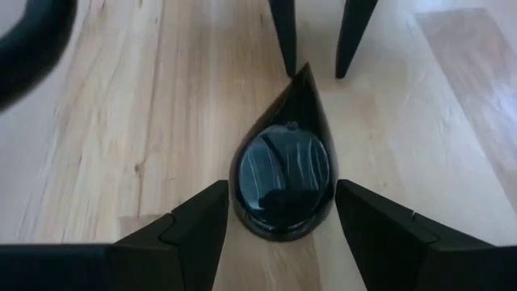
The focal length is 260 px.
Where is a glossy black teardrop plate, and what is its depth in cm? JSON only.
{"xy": [286, 211], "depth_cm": 10.5}
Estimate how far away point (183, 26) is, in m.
0.17
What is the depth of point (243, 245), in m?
0.11
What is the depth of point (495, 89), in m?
0.14
